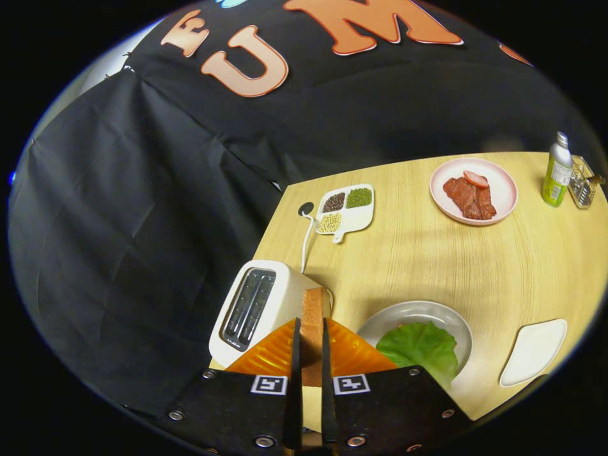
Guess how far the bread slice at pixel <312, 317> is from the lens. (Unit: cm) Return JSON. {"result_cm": 13.4}
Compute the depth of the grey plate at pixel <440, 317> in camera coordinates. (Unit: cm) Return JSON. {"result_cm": 24.9}
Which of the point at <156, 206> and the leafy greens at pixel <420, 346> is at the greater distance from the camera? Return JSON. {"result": "point at <156, 206>"}
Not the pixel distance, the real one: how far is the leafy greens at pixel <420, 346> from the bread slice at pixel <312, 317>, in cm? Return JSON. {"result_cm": 22.0}
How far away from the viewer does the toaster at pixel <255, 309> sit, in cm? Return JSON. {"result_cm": 26.9}
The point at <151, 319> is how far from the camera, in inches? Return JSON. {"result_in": 24.0}
